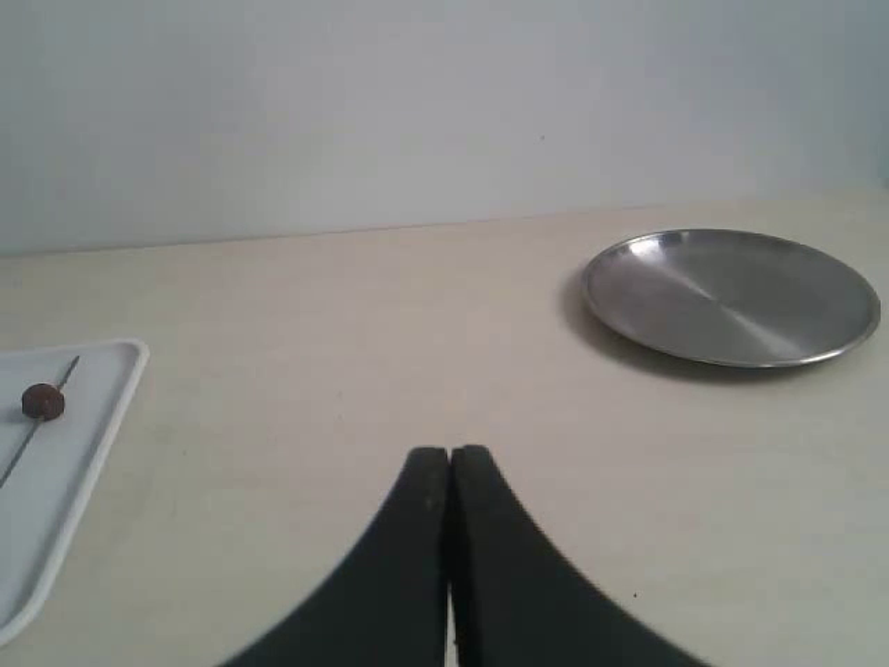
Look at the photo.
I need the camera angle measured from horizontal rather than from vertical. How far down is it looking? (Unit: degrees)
33
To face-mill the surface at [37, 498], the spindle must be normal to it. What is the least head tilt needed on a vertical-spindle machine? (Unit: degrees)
1
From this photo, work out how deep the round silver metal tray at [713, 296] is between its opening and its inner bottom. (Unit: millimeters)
13
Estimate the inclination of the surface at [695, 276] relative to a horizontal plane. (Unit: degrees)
4
